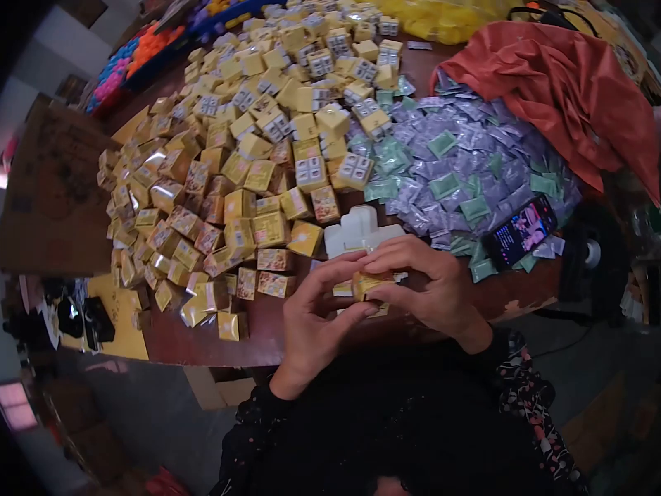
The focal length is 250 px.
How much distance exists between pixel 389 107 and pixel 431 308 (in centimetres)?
37.2

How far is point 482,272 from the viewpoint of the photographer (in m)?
0.369

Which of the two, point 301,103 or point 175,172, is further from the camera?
point 301,103

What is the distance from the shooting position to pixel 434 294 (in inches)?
9.21

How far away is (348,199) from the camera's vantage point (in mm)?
423

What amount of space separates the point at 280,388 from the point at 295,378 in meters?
0.039

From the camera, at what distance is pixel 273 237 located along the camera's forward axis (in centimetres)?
37.3

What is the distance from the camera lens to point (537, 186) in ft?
1.103

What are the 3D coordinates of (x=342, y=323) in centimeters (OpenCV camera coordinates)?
(1.1, 7.8, 25.4)

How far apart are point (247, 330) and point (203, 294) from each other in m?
0.123

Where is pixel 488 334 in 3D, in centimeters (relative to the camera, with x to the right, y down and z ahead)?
(19.1, 10.7, 25.4)

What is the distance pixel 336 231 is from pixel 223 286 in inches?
8.29

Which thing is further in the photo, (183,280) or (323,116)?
(183,280)

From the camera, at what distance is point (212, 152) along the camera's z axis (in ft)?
1.297

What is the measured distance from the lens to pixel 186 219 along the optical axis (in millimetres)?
342

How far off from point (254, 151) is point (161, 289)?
1.060ft

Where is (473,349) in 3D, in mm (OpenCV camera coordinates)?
(176, 127, 260)

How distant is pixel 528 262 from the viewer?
1.152 feet

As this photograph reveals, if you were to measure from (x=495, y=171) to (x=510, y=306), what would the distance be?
24.2cm

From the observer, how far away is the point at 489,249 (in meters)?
0.366
